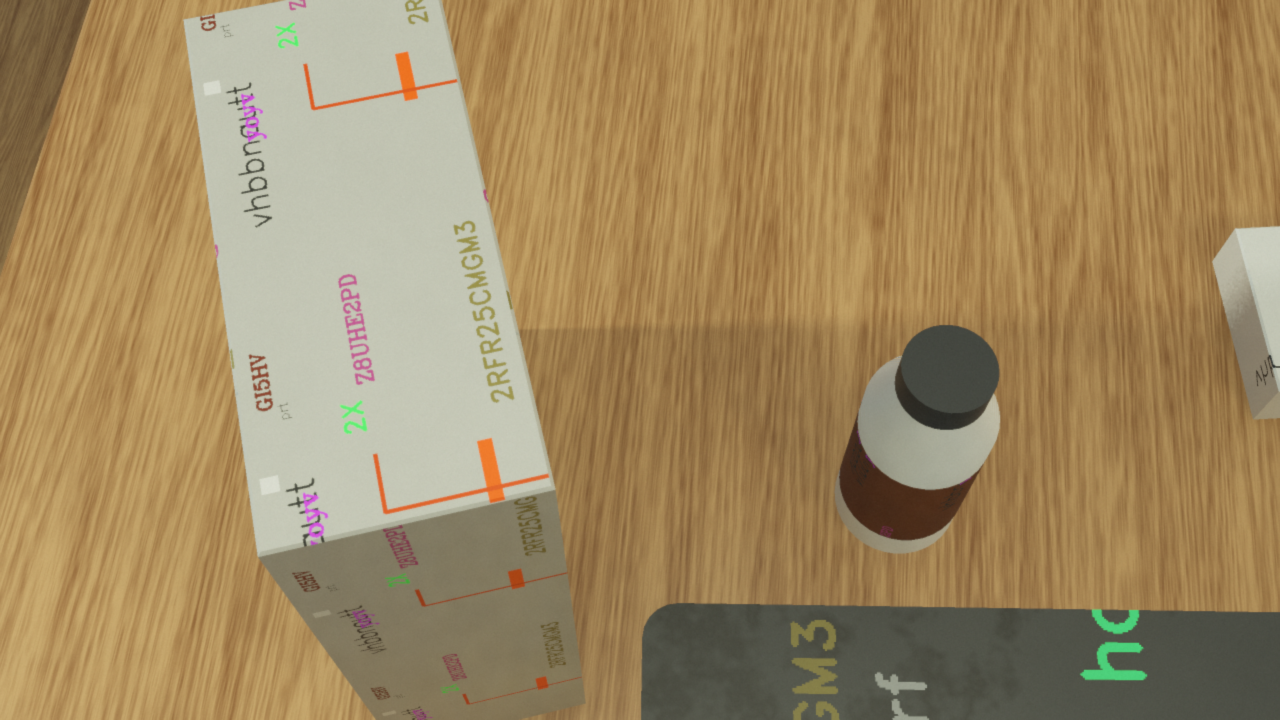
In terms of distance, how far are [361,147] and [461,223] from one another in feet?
0.112

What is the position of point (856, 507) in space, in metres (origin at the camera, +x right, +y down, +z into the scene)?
(0.077, 0.052, 0.531)

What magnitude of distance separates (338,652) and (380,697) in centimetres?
5.5

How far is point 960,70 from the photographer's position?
64.3cm

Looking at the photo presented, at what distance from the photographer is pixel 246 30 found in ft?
1.279

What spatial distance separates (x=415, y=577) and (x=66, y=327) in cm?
28.9

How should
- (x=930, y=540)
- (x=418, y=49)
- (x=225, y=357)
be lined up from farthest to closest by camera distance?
(x=225, y=357) → (x=930, y=540) → (x=418, y=49)

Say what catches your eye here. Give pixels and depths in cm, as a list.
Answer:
- box [381, 360]: 34.9 cm

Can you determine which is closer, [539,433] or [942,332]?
[539,433]

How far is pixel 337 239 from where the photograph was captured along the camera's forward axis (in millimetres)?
363

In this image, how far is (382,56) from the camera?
38.6 centimetres

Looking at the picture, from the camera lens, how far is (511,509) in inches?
13.38

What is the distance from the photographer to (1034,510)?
1.825 feet

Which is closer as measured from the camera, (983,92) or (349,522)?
(349,522)

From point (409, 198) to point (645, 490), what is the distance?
21.9 cm

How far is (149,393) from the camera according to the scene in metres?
0.577

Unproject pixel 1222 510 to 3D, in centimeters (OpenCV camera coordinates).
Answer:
(21.6, 5.6, 55.6)

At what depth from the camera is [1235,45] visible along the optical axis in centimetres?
64.8
